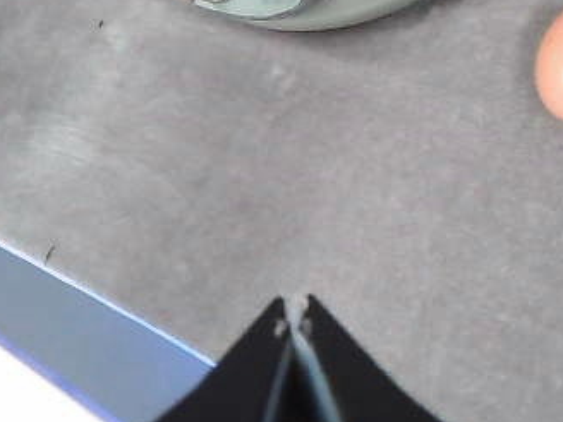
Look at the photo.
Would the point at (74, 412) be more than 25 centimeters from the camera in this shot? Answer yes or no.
Yes
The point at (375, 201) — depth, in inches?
Roughly 15.3 inches
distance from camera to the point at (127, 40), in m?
Roughly 0.495 meters
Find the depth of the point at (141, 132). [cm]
Roughly 46.4 centimeters
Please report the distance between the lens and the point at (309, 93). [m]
Roughly 0.425 meters
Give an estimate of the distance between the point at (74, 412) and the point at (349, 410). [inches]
Roughly 13.7 inches
